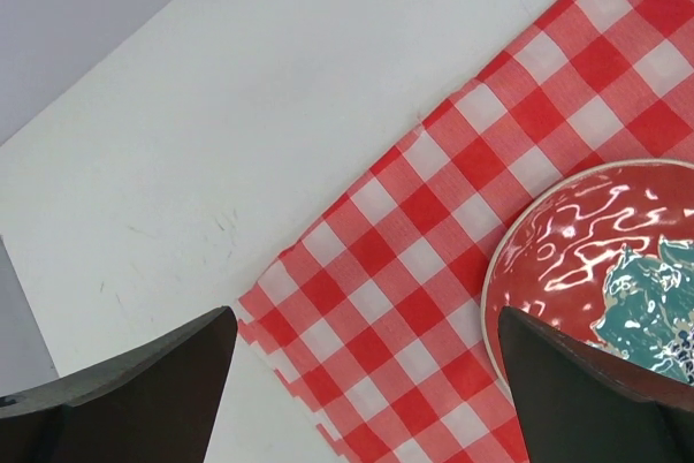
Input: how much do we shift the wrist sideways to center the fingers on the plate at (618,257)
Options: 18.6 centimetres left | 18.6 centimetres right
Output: 18.6 centimetres right
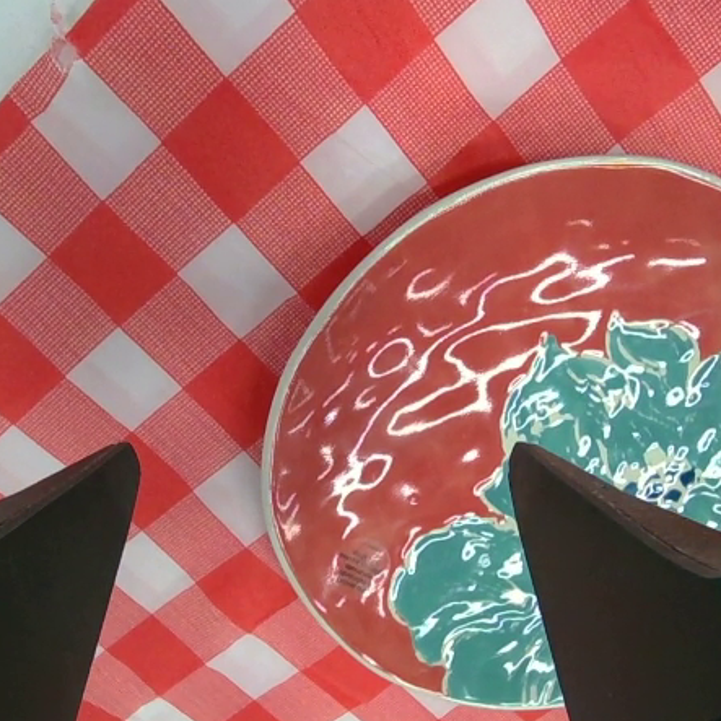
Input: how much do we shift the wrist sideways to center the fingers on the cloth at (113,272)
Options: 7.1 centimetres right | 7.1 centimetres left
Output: 7.1 centimetres left
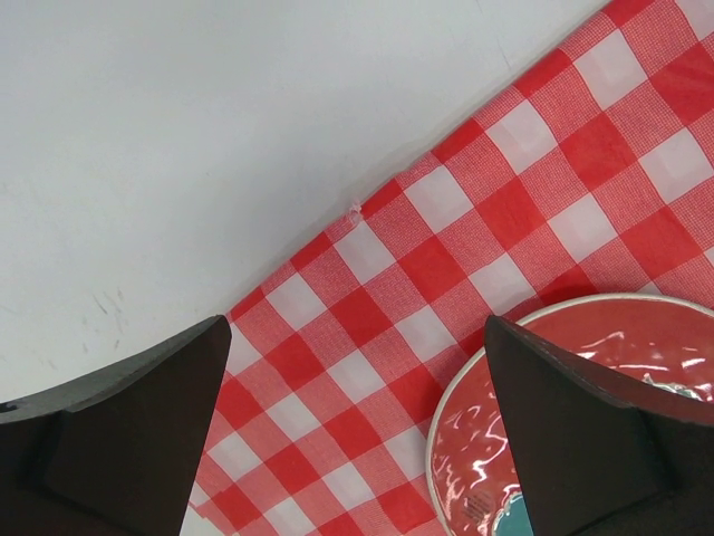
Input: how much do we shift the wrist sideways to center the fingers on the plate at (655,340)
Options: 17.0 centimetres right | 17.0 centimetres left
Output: 17.0 centimetres right
